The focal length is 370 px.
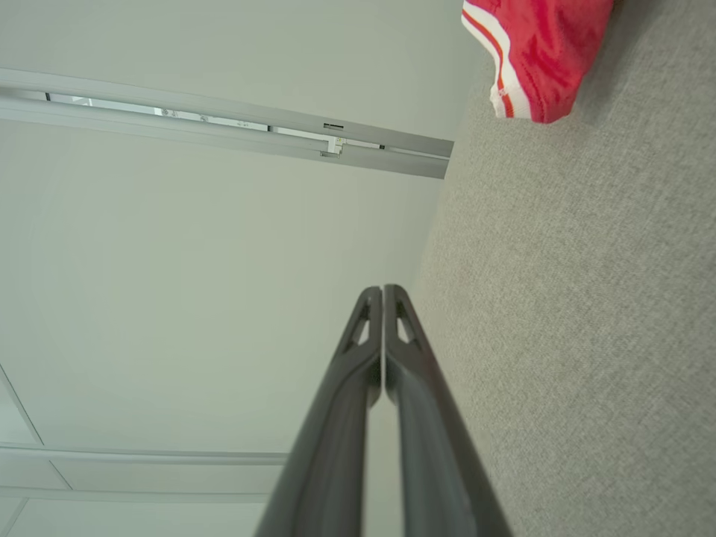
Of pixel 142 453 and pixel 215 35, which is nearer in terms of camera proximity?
pixel 215 35

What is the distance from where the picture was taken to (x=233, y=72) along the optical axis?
0.608 meters

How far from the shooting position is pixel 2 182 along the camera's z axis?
2.210 ft

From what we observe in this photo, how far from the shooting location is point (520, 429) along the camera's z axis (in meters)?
0.210

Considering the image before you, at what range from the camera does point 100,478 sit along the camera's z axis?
1169 millimetres

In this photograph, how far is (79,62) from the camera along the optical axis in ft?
1.914

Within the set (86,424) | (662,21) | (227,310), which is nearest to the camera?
(662,21)

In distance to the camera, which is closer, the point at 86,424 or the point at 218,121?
the point at 218,121

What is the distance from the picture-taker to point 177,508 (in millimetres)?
1042

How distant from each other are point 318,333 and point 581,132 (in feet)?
2.598

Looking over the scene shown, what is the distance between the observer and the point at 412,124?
66.9cm

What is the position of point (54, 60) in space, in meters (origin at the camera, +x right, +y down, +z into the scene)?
(-0.485, -0.333, 0.578)

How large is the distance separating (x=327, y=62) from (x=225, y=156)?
24.6 centimetres

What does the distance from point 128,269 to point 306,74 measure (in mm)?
542

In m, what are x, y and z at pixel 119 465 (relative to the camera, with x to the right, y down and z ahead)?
(-0.739, 0.612, 1.141)

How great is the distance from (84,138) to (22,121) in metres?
0.101

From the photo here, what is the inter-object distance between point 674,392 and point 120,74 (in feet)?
2.548

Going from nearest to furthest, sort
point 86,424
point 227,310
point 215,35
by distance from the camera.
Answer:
point 215,35, point 227,310, point 86,424

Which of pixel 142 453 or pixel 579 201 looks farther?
pixel 142 453

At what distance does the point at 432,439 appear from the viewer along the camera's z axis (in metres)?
0.062

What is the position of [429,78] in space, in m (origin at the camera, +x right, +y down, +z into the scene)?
(0.124, -0.327, 0.628)

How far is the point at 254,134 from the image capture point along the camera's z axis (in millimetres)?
662
